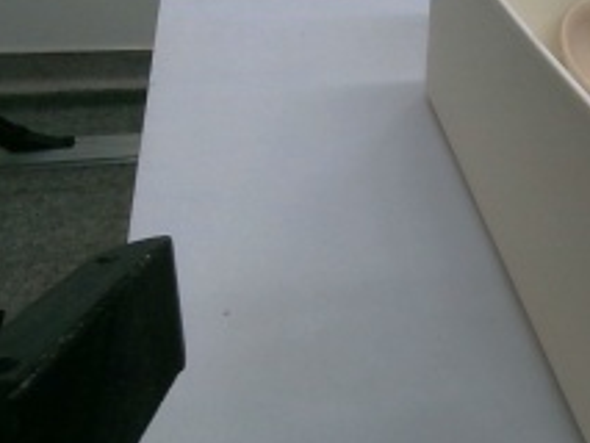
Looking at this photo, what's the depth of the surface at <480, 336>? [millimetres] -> Approximately 198 millimetres
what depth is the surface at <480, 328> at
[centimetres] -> Approximately 20.0 centimetres
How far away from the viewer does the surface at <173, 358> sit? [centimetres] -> Approximately 9.6 centimetres
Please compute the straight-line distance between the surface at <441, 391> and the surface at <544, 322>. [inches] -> Approximately 1.6 inches
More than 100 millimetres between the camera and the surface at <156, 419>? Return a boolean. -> True
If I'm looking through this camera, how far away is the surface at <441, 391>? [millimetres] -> Approximately 183 millimetres
